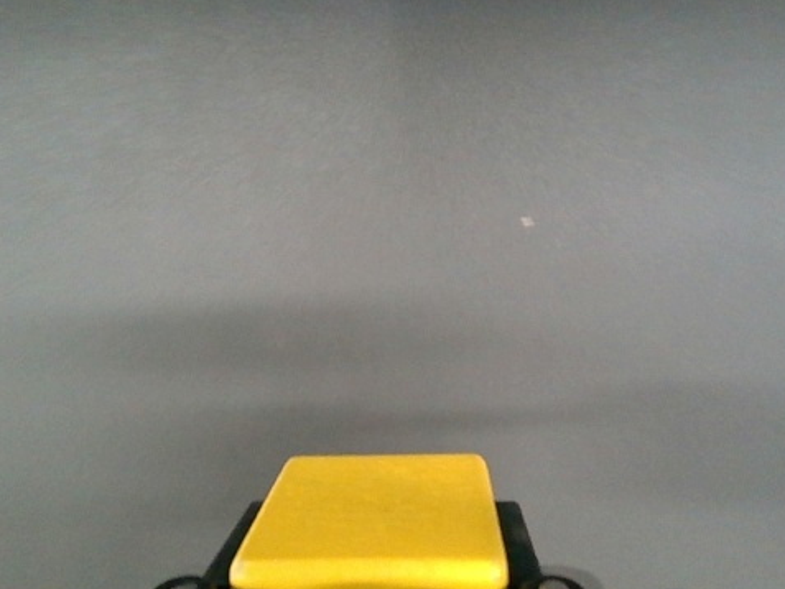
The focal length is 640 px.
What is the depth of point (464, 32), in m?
0.267
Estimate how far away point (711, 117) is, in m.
0.268
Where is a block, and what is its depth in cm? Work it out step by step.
Pixel: (369, 553)
Edges: (229, 582), (507, 582)
Size in the image = 507 − 229 = 278 px
True size ≈ 5.0 cm
Distance = focal length × true size / size in the image = 640 × 5.0 / 278 = 11.5 cm
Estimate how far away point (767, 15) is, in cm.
25.9
